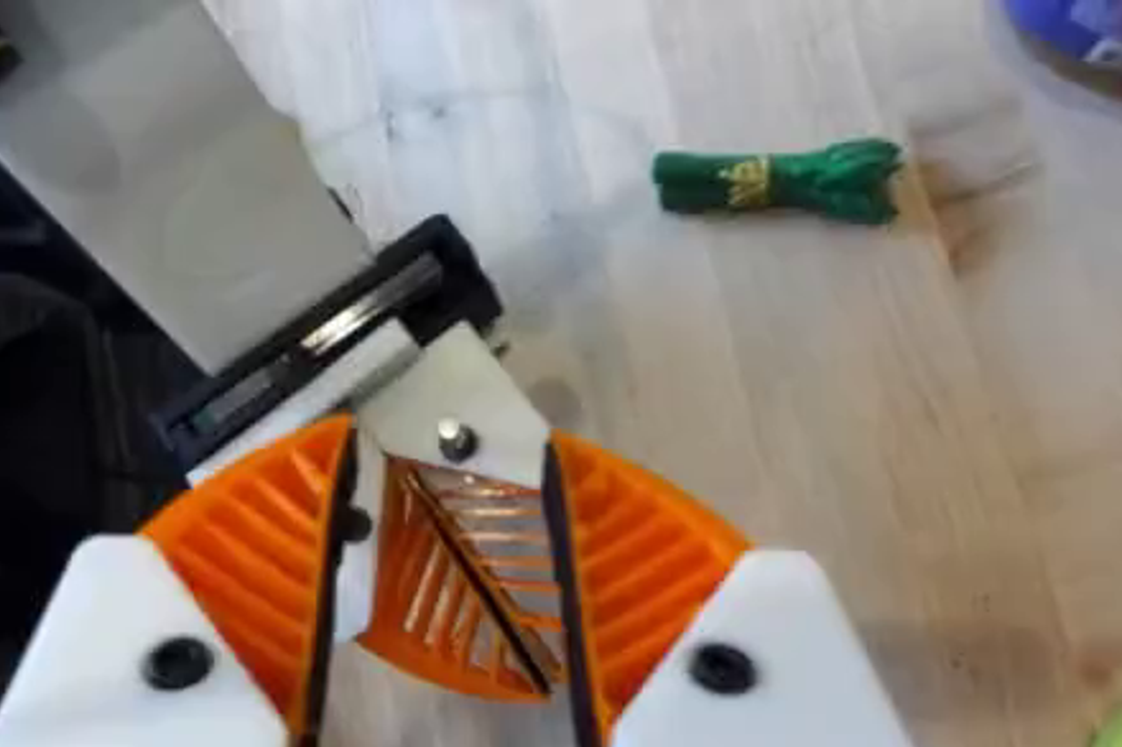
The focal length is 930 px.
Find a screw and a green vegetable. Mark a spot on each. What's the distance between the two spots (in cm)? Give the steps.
Screw: at (457, 439), depth ~ 24.9 cm
Green vegetable: at (781, 179), depth ~ 39.7 cm
Difference across the image ~ 18.1 cm
Depth difference = 39.7 - 24.9 = 14.8 cm
Distance = sqrt(difference across the image**2 + depth difference**2) = sqrt(18.1**2 + 14.8**2) = 23.4 cm
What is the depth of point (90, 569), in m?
0.137
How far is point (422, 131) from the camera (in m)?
0.471
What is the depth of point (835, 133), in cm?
41.4
